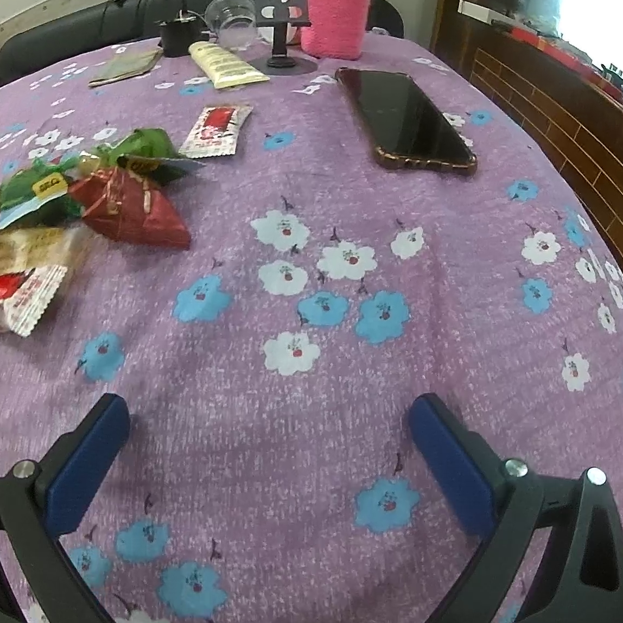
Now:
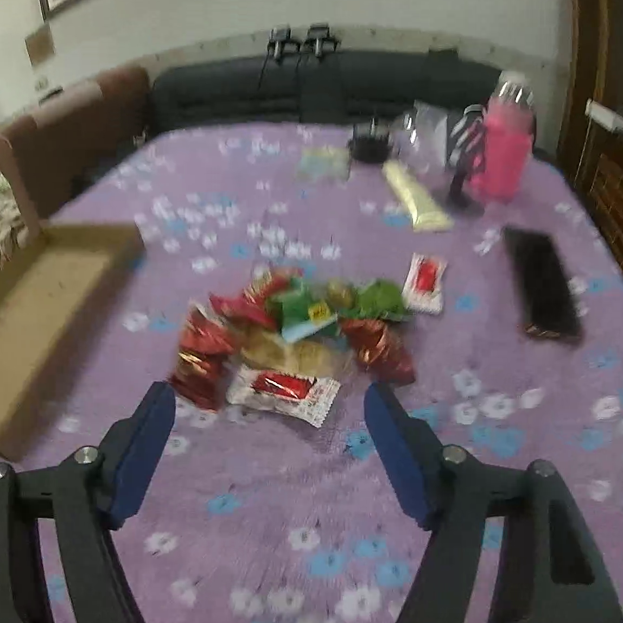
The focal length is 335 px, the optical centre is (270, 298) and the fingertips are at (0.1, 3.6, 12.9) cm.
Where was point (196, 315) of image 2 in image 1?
out of view
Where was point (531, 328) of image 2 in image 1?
[389, 154]
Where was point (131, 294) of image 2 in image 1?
out of view
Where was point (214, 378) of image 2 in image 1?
out of view
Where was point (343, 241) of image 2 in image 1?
[122, 119]
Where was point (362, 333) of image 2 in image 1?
[92, 190]
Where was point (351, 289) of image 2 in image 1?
[101, 151]
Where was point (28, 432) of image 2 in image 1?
out of view
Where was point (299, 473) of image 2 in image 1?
[25, 417]
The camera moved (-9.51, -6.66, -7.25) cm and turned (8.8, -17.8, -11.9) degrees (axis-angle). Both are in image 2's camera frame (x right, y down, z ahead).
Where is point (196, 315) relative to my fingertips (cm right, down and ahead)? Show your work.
In image 1: out of view, so can't triangulate
Depth ≈ 26.3 cm
Right of the camera ≈ -6.0 cm
Down from the camera ≈ 1.3 cm
From the fingertips = (right, down, depth) - fingertips = (-6.0, 1.3, 26.3) - (0.1, 3.6, 12.9) = (-6.1, -2.3, 13.4) cm
Between the fingers? no
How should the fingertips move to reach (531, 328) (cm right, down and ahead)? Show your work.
In image 1: (389, 154)
Lens distortion: too large to triangulate
Depth ≈ 23.2 cm
Right of the camera ≈ 23.4 cm
Down from the camera ≈ 2.6 cm
From the fingertips = (right, down, depth) - fingertips = (23.4, 2.6, 23.2) - (0.1, 3.6, 12.9) = (23.3, -1.0, 10.3) cm
Between the fingers? no
